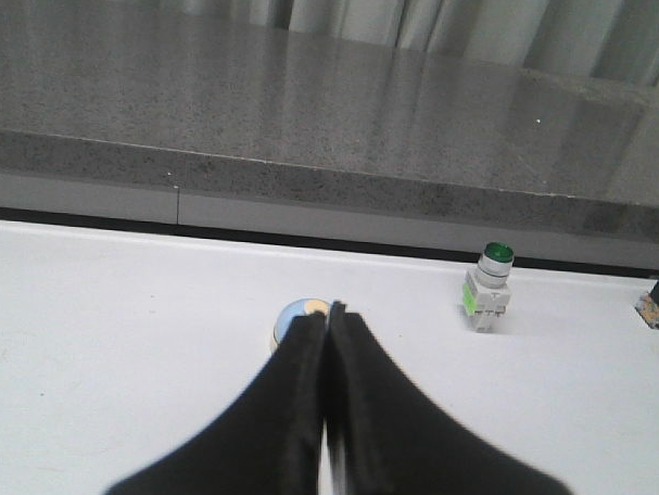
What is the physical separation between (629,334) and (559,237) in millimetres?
121

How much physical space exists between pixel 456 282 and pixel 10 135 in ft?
1.447

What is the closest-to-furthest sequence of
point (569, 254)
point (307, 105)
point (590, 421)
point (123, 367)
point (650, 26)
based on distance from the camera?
1. point (123, 367)
2. point (590, 421)
3. point (569, 254)
4. point (307, 105)
5. point (650, 26)

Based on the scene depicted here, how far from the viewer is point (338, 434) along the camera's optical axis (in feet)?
0.302

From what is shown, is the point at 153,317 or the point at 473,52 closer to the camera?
the point at 153,317

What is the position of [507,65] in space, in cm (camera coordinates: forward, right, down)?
(108.5, 36.4, -37.2)

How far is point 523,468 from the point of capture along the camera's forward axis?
0.063m

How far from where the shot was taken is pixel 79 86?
58.5 centimetres

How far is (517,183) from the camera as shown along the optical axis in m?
0.546

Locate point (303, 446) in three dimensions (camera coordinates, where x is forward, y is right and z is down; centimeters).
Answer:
(7.3, -0.3, 2.7)

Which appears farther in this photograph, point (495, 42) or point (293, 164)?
point (495, 42)

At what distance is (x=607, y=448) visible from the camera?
40.1 centimetres

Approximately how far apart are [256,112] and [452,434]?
22.67 inches

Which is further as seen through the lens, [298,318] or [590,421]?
[590,421]

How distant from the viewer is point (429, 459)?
6.4 centimetres

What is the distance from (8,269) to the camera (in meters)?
0.456

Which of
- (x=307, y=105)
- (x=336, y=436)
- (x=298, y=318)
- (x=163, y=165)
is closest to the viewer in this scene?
(x=336, y=436)

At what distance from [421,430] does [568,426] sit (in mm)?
397

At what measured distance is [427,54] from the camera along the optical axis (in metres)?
1.053

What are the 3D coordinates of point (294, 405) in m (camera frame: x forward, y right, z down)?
(0.080, -0.005, 0.023)

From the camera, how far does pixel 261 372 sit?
0.301 ft

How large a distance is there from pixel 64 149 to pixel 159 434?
275 mm

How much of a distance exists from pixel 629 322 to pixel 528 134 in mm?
277
